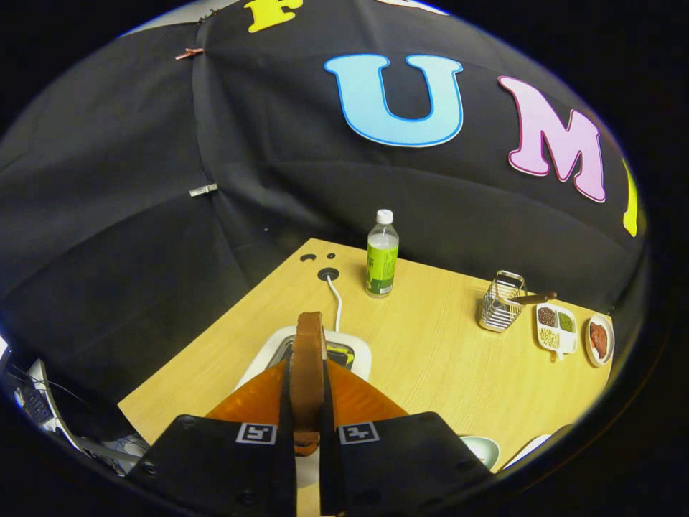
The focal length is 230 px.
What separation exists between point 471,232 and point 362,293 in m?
0.34

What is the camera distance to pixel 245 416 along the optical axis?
2.73 inches

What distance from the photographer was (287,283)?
582 mm

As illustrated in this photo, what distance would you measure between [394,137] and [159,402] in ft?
2.72

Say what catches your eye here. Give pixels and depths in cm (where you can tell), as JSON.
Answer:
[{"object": "divided dish", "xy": [556, 328]}, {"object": "bread slice", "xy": [308, 359]}, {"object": "toaster", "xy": [347, 353], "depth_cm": 23.1}, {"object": "small plate", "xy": [599, 339]}, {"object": "wire basket", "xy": [501, 301]}, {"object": "green-labelled bottle", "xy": [382, 255], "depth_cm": 46.2}]

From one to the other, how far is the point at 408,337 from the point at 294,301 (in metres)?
0.26

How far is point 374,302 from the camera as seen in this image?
515 millimetres

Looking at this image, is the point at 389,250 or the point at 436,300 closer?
the point at 389,250

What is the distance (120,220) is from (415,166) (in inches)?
32.07

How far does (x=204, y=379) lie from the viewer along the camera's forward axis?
32.1 cm

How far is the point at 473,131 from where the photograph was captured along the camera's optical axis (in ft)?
1.31

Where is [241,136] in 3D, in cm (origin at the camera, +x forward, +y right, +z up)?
(61.4, -31.4, 46.4)

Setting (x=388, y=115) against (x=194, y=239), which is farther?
(x=194, y=239)

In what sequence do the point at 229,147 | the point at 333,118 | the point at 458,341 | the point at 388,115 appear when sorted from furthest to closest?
the point at 229,147, the point at 333,118, the point at 388,115, the point at 458,341

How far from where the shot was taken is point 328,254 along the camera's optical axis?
69.9 centimetres

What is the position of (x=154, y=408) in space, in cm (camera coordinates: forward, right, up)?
(23.5, -33.8, -32.2)

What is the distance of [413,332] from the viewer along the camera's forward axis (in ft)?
1.42

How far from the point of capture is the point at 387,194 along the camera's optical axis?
0.60 meters
